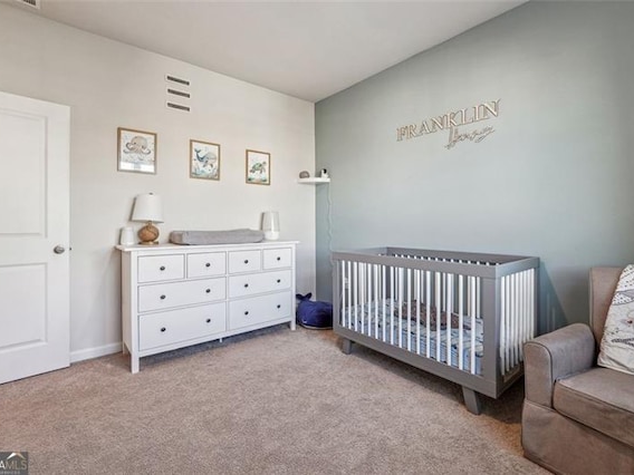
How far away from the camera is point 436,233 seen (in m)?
2.71

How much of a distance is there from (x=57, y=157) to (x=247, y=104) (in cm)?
174

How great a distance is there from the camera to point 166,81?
2.84m

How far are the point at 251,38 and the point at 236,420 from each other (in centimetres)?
267

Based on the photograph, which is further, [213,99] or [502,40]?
[213,99]

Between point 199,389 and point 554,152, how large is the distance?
2698 millimetres

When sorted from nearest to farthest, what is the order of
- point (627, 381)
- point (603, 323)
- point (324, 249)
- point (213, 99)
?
point (627, 381)
point (603, 323)
point (213, 99)
point (324, 249)

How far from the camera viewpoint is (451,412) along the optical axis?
5.87 feet

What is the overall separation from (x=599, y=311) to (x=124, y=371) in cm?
294

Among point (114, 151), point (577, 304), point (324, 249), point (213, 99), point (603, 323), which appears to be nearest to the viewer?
point (603, 323)

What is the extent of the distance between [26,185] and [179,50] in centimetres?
156

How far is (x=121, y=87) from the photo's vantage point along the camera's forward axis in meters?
2.62

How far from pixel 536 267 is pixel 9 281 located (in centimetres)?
341

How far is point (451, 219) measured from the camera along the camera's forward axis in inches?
102

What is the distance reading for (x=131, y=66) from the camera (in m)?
2.66

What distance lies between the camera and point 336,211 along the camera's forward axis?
12.0 feet

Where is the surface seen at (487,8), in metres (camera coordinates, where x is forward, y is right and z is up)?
(2.19, 1.15, 1.55)

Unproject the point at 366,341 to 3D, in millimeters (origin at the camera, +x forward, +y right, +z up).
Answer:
(2382, 366, -768)

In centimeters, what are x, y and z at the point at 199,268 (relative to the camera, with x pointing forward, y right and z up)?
(256, -93, -24)

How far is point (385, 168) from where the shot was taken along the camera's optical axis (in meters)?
3.09

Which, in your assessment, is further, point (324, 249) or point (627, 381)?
point (324, 249)

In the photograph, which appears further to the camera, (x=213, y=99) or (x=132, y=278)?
(x=213, y=99)

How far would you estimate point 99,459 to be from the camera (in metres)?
1.43
